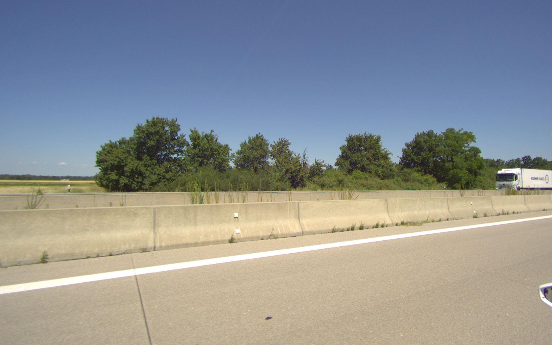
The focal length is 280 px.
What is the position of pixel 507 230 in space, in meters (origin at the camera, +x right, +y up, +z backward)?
(6.73, -1.58, -8.29)

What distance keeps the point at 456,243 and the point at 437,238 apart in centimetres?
50

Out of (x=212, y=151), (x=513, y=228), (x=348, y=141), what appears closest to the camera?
(x=513, y=228)

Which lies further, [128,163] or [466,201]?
[128,163]

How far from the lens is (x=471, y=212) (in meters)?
11.7

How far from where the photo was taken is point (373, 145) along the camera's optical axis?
50.9 m

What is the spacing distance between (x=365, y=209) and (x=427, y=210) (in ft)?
10.4

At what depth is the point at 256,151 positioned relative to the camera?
41.3 m

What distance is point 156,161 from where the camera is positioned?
104 ft

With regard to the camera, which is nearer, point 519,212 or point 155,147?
point 519,212

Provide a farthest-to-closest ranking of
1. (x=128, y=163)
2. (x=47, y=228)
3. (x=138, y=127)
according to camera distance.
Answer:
(x=138, y=127)
(x=128, y=163)
(x=47, y=228)

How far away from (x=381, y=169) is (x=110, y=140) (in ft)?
137

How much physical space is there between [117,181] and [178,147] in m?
7.24

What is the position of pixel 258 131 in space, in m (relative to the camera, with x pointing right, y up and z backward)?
(-3.12, 6.49, -44.04)

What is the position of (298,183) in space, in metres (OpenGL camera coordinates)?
(2.83, -1.14, -39.24)

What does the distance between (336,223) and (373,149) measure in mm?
45678

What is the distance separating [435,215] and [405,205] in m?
1.50

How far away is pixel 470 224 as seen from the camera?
9296mm

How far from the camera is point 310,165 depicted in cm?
4308

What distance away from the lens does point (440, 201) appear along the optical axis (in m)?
10.8

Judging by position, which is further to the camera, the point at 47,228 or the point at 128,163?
the point at 128,163

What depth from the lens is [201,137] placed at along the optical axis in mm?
36036

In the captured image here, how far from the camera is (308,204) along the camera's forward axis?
7705 mm
